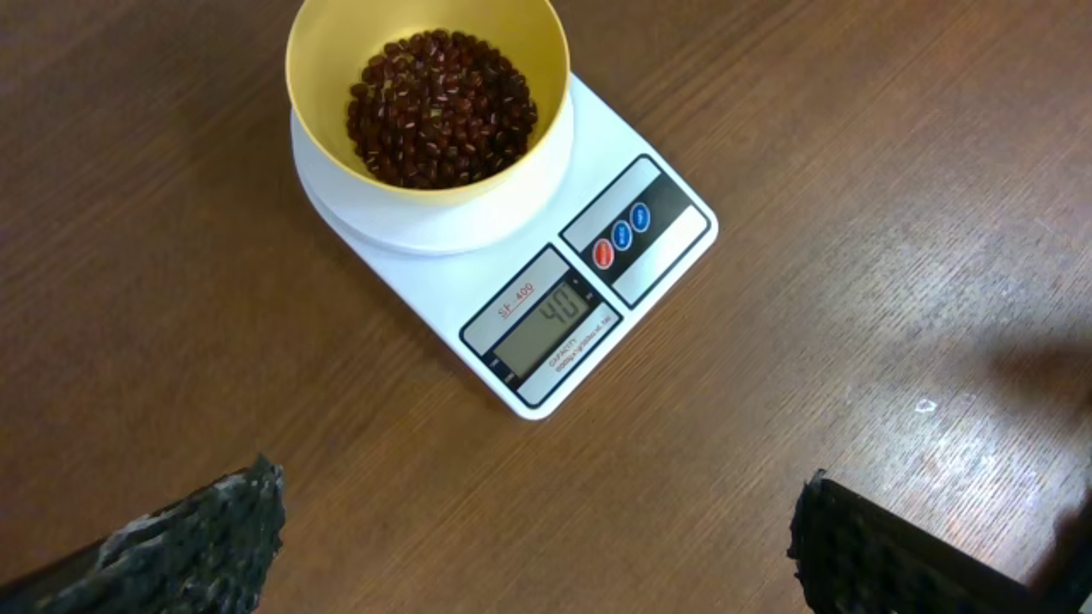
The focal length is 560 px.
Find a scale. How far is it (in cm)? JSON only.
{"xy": [533, 270], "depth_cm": 28.7}
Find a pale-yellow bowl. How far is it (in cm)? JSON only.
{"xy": [343, 28], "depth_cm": 25.4}
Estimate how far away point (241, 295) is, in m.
0.297
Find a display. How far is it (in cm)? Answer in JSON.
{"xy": [558, 312], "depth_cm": 28.7}
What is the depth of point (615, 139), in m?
0.301
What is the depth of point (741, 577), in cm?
28.8
